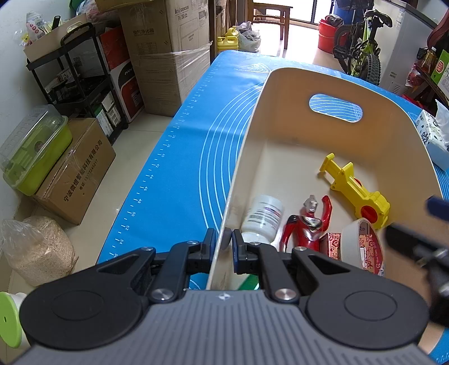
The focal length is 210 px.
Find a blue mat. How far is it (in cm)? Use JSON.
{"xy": [180, 157], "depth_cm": 29.0}
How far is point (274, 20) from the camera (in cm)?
146.3
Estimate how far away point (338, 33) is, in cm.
110.3
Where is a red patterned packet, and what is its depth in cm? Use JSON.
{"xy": [334, 244], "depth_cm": 18.0}
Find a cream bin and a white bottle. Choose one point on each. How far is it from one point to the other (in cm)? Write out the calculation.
Cream bin: pixel (323, 84), depth ~ 22.3 cm
White bottle: pixel (264, 216), depth ~ 20.1 cm
Gap in the image plane ~ 18.0 cm
Depth gap = 22.3 - 20.1 = 2.2 cm
Straight-line distance = sqrt(gap in the image plane**2 + depth gap**2) = sqrt(18.0**2 + 2.2**2) = 18.1 cm
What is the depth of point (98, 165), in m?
0.77
